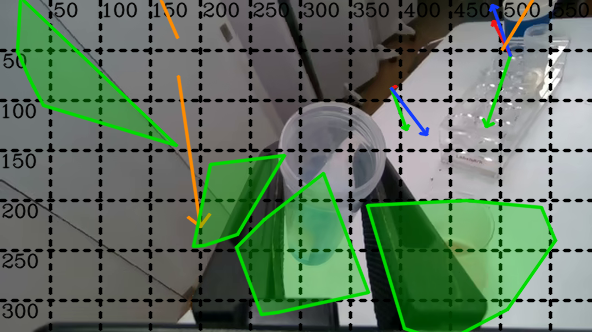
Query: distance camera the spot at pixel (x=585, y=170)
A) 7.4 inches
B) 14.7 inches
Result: B)
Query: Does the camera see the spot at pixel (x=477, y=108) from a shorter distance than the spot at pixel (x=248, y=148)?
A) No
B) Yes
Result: B)
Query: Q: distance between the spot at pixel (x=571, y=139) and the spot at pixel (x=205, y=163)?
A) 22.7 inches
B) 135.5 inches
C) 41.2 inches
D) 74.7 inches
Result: C)
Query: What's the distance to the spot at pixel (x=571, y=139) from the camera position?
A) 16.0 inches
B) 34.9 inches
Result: A)
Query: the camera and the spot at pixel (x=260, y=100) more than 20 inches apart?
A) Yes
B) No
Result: A)
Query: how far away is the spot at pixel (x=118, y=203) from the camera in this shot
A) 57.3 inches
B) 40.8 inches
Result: B)
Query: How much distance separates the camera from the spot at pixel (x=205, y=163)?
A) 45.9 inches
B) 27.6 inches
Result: A)
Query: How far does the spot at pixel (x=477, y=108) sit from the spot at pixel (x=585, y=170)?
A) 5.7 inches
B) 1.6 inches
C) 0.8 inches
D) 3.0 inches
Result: A)
